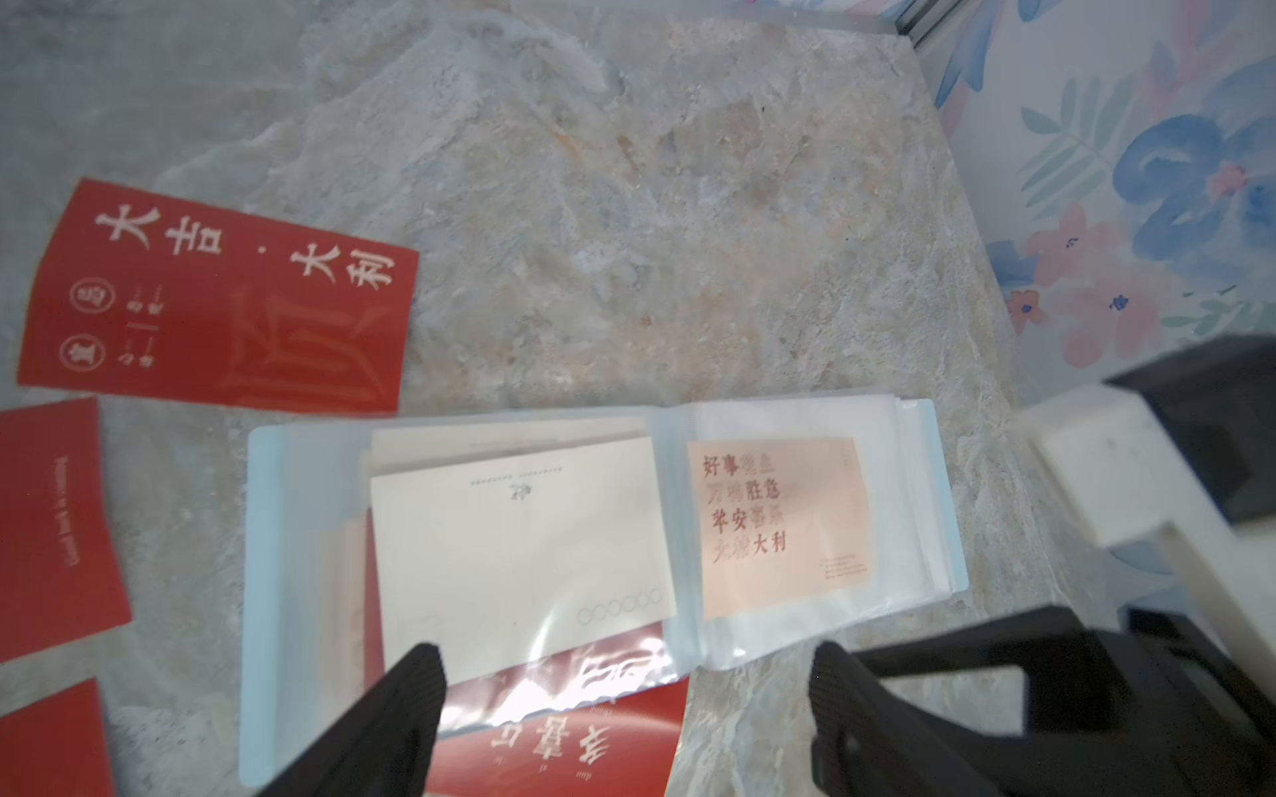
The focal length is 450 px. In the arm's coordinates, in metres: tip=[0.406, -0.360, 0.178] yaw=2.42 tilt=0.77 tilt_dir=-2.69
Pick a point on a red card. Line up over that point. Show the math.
Red card: pixel (572, 746)
Going straight down, the gripper lands at: (531, 579)
Offset right in the picture ~ 0.029 m
Offset up in the picture ~ -0.081 m
Picture right, in the arm's axes = (cos(yaw), sin(yaw)) = (cos(2.42), sin(2.42)) = (-0.751, 0.661)
Picture up, in the arm's axes = (-sin(yaw), cos(yaw)) = (-0.661, -0.751)
Move = offset right * picture right + offset up * picture up = 0.029 * (-0.751, 0.661) + (-0.081) * (-0.661, -0.751) = (0.032, 0.080) m
New position = tip + move = (0.406, -0.360) + (0.032, 0.080) = (0.438, -0.280) m
Length of the move = sqrt(0.032**2 + 0.080**2) = 0.086 m
Lined up to begin with (within 0.02 m)? 0.086 >= 0.02, so no
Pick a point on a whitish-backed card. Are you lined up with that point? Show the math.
Whitish-backed card: pixel (518, 551)
Going straight down, the gripper lands at: (531, 579)
Offset right in the picture ~ -0.007 m
Offset up in the picture ~ 0.012 m
Picture right, in the arm's axes = (cos(yaw), sin(yaw)) = (cos(2.42), sin(2.42)) = (-0.751, 0.661)
Picture up, in the arm's axes = (-sin(yaw), cos(yaw)) = (-0.661, -0.751)
Move = offset right * picture right + offset up * picture up = -0.007 * (-0.751, 0.661) + 0.012 * (-0.661, -0.751) = (-0.003, -0.014) m
New position = tip + move = (0.406, -0.360) + (-0.003, -0.014) = (0.403, -0.374) m
Length of the move = sqrt((-0.003)**2 + (-0.014)**2) = 0.014 m
Lined up (within 0.02 m)? 0.014 < 0.02, so yes
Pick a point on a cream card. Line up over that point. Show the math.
Cream card: pixel (781, 525)
Going straight down, the gripper lands at: (531, 579)
Offset right in the picture ~ 0.155 m
Offset up in the picture ~ 0.023 m
Picture right, in the arm's axes = (cos(yaw), sin(yaw)) = (cos(2.42), sin(2.42)) = (-0.751, 0.661)
Picture up, in the arm's axes = (-sin(yaw), cos(yaw)) = (-0.661, -0.751)
Move = offset right * picture right + offset up * picture up = 0.155 * (-0.751, 0.661) + 0.023 * (-0.661, -0.751) = (-0.132, 0.085) m
New position = tip + move = (0.406, -0.360) + (-0.132, 0.085) = (0.274, -0.275) m
Length of the move = sqrt((-0.132)**2 + 0.085**2) = 0.157 m
Lined up to begin with (within 0.02 m)? 0.157 >= 0.02, so no
